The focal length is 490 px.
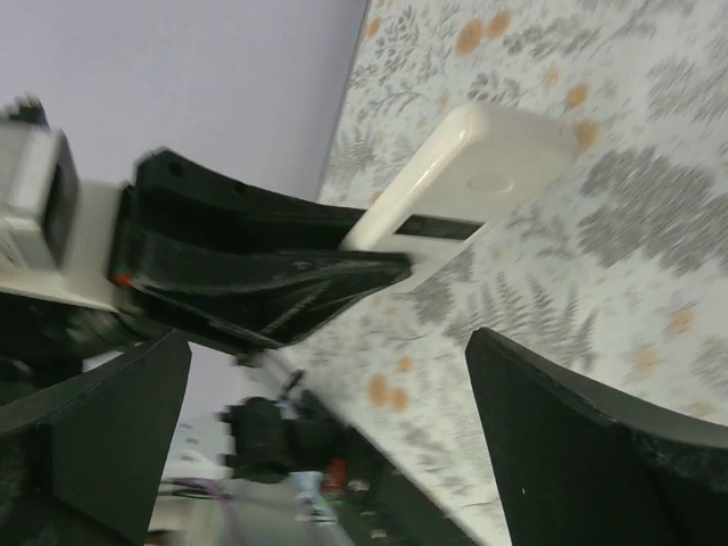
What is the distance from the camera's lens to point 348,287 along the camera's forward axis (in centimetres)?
23.3

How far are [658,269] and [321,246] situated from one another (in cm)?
24.4

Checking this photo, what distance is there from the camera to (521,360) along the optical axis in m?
0.11

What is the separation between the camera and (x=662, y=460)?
65 mm

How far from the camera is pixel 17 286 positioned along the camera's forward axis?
185 mm

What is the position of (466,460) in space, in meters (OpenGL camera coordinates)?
(0.092, -0.170, -0.450)

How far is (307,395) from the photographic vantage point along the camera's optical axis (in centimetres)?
68.3

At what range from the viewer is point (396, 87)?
645 millimetres

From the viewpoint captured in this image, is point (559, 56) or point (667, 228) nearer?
point (667, 228)

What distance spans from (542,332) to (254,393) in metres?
0.57

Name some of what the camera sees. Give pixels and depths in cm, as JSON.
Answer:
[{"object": "remote control", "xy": [480, 172], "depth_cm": 17.8}]

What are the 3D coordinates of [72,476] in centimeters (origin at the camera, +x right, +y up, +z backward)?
(-5.0, -3.5, -7.9)

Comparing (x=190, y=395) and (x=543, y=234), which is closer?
(x=543, y=234)

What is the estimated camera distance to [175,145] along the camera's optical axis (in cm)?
72.8

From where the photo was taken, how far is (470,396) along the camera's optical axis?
0.46 meters

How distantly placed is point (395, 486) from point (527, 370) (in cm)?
45.7

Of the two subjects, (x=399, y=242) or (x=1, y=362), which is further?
(x=1, y=362)

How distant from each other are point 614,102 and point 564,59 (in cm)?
7.2
